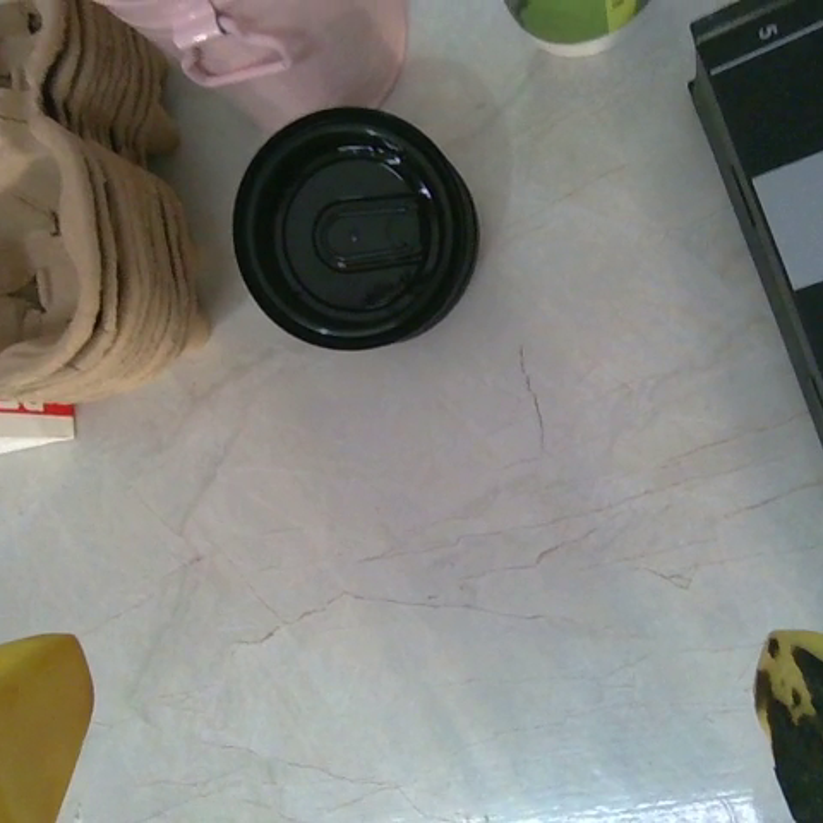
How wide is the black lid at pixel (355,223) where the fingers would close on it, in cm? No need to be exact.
9 cm
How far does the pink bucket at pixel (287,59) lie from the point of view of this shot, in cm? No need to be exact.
25 cm
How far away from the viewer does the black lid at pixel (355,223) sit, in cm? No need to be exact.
28 cm
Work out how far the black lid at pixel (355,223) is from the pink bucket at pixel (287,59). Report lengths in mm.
65 mm
